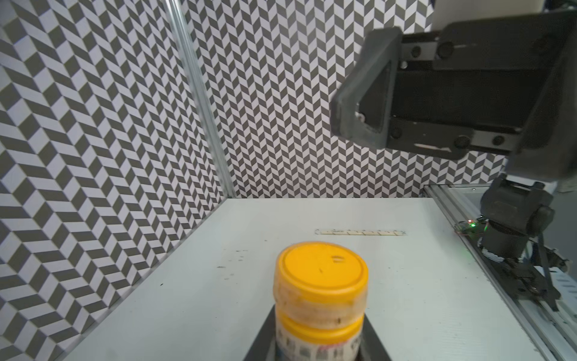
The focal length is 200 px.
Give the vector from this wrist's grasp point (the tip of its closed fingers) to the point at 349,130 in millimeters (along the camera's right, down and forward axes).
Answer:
(23, -81, 7)

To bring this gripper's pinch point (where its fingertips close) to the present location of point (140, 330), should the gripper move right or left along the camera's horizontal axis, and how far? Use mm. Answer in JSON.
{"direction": "left", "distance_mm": 289}

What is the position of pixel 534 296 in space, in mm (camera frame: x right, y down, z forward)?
(360, 151, 315)

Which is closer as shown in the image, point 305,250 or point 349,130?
point 305,250

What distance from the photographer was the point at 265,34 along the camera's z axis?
0.541m

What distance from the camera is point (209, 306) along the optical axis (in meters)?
0.373

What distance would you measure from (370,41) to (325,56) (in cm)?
49.8

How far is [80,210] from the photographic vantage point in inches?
13.88

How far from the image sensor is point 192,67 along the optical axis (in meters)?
0.587

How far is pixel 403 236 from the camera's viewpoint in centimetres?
47.3

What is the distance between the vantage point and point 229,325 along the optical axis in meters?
0.340

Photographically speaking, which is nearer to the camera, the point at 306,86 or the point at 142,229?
the point at 142,229

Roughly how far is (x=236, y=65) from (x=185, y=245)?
499mm

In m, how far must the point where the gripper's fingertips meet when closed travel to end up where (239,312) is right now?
0.321

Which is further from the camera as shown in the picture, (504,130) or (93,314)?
(93,314)

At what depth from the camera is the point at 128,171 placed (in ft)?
1.404

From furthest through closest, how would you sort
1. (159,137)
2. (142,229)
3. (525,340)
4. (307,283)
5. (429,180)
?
(429,180), (159,137), (142,229), (525,340), (307,283)

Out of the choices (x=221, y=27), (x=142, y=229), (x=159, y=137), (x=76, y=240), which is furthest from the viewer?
(x=221, y=27)

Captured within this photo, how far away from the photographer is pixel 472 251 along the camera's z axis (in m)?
0.407

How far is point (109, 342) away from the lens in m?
0.339

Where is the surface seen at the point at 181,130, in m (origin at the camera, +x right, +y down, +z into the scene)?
(-0.347, -0.165, 0.563)

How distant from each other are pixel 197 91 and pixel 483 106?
2.298 feet

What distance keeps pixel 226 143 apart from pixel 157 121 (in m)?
0.227

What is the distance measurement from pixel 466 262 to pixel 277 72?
2.050ft

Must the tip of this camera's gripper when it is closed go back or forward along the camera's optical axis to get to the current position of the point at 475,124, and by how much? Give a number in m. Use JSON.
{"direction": "forward", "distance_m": 0.024}

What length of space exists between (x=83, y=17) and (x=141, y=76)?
0.360 ft

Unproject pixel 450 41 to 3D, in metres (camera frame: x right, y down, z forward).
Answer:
(0.079, -0.078, 0.111)
